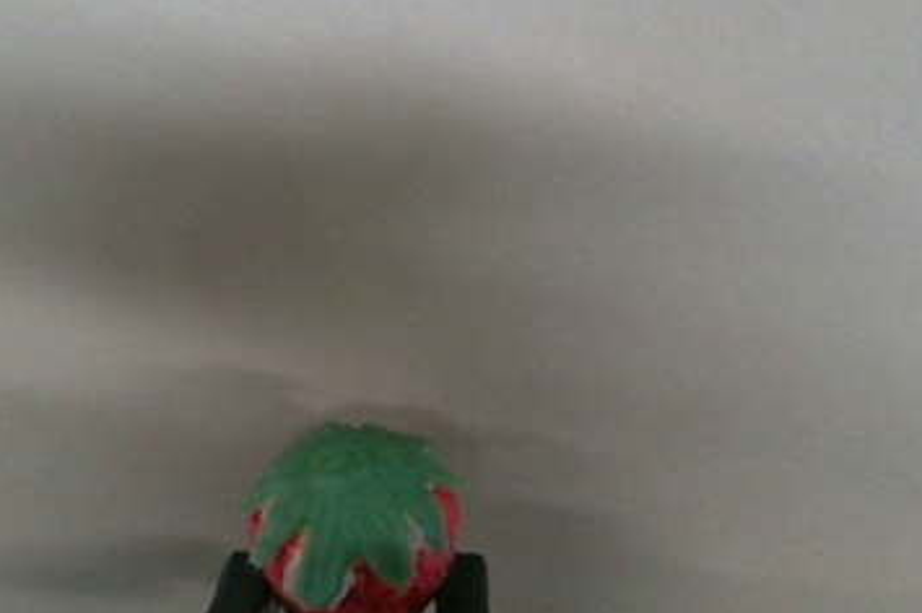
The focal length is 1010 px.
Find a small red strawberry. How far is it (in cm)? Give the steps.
Position in the image: (351, 523)
Edges: (250, 533), (455, 533)
Span in pixels = 455 − 250 = 205 px
Physical span ≈ 3.0 cm
Distance = focal length × physical span / span in pixels = 1010 × 3.0 / 205 = 14.8 cm
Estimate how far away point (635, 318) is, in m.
0.171
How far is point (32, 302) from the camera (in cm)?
15.9
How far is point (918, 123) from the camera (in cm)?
16.8
